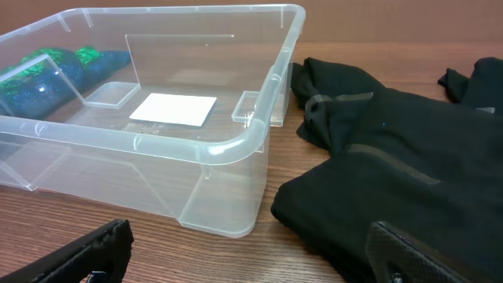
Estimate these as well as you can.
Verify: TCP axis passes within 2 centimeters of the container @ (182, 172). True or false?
False
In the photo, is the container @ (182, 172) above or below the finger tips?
Above
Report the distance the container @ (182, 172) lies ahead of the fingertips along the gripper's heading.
~0.086 meters
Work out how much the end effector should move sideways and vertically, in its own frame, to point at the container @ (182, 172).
Left 0.049 meters and down 0.027 meters
